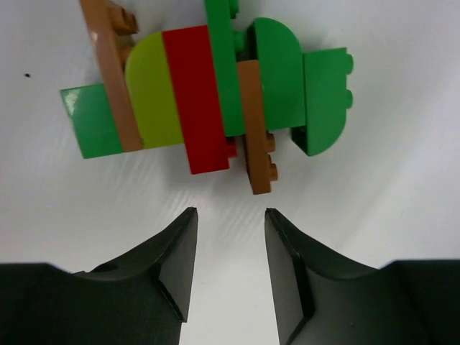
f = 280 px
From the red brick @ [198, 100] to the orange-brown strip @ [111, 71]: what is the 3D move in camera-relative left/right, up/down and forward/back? Left by 3.5 centimeters; up by 1.0 centimeters; back by 0.7 centimeters.
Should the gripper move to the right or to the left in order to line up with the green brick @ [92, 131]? Left.
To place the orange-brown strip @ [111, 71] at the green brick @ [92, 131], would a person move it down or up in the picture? Down.
